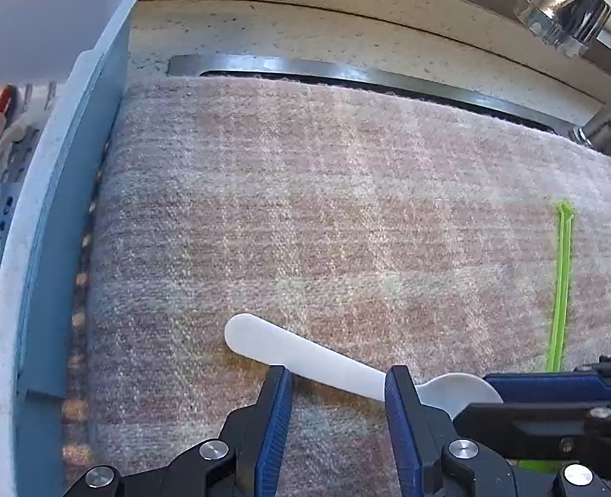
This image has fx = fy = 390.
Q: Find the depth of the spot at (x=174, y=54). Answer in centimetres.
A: Its depth is about 23.7 centimetres.
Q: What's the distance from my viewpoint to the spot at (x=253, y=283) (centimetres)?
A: 13.9 centimetres from the camera.
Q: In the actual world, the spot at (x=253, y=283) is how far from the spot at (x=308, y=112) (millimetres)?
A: Somewhere around 96 millimetres.
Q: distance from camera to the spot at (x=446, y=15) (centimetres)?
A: About 32.1 centimetres.
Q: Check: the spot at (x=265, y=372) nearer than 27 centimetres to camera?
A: Yes.
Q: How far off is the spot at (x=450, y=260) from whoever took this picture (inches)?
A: I'd say 6.5 inches.
